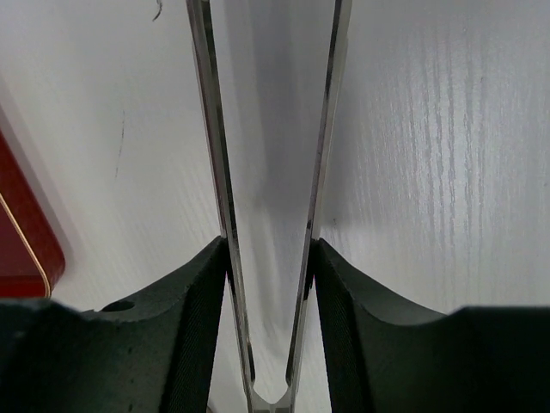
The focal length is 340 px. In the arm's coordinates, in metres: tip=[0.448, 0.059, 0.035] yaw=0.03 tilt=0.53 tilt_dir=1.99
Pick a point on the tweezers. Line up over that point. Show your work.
Tweezers: pixel (216, 155)
Going straight down, the gripper lands at: (278, 228)
Gap right in the image ~ -0.028 m
Gap up in the image ~ 0.037 m
Image right, in the arm's axes = (cos(yaw), sin(yaw)) = (cos(0.03), sin(0.03)) = (1.000, 0.030)
Image up, in the arm's axes = (-sin(yaw), cos(yaw)) = (-0.030, 1.000)
Move = gap right * image right + gap up * image up = -0.028 * (1.000, 0.030) + 0.037 * (-0.030, 1.000) = (-0.029, 0.036) m
New position = tip + move = (0.448, 0.059) + (-0.029, 0.036) = (0.419, 0.095) m
Length of the move = sqrt((-0.029)**2 + 0.036**2) = 0.046 m
Lined up already (within 0.02 m)? 0.046 >= 0.02, so no
